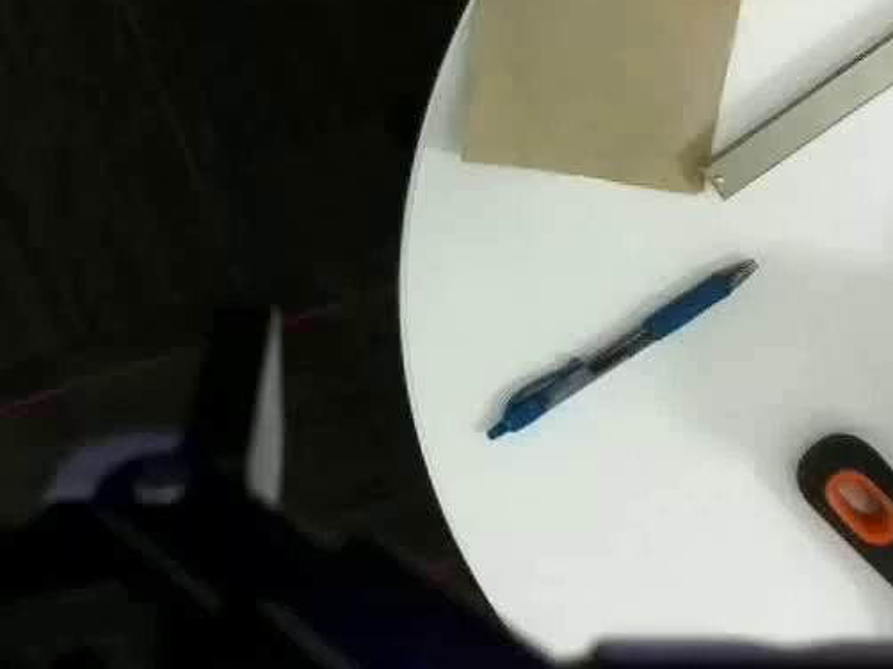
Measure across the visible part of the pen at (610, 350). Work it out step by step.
True size ≈ 14.1 cm
Edge pixels: (487, 430), (752, 260)
Size in pixels = √((752 − 487)² + (430 − 260)²) = 315 px
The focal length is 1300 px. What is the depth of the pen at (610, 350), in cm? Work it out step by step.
Depth = focal length × true size ÷ size in pixels = 1300 × 14.1 ÷ 315 = 58.2 cm
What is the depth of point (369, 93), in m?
1.311
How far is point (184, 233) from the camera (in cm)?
138.1
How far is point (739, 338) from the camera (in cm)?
57.9
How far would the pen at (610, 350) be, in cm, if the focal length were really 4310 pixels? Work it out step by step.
Depth = focal length × true size ÷ size in pixels = 4310 × 14.1 ÷ 315 = 192.9 cm
